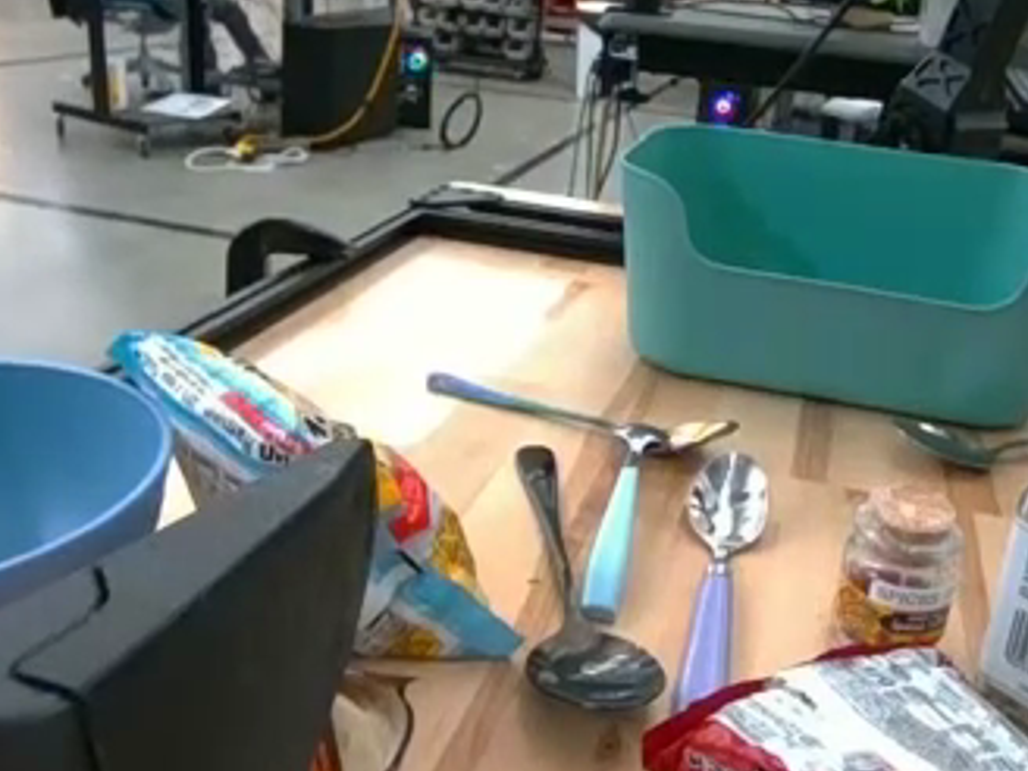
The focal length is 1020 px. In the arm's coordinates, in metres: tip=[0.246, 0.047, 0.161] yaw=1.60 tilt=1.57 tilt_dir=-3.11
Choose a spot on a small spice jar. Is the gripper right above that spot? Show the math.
Small spice jar: pixel (904, 553)
Where the gripper would land: below the image
Gap right in the image: about 0.100 m
Gap up in the image: about 0.212 m
Image right, in the arm's axes = (cos(yaw), sin(yaw)) = (cos(1.60), sin(1.60)) = (-0.029, 1.000)
Image up, in the arm's axes = (-sin(yaw), cos(yaw)) = (-1.000, -0.029)
Move = gap right * image right + gap up * image up = 0.100 * (-0.029, 1.000) + 0.212 * (-1.000, -0.029) = (-0.215, 0.094) m
New position = tip + move = (0.246, 0.047) + (-0.215, 0.094) = (0.031, 0.141) m
Distance to move = sqrt((-0.215)^2 + 0.094^2) = 0.235 m
Lined up (within 0.02 m)? 0.235 >= 0.02, so no
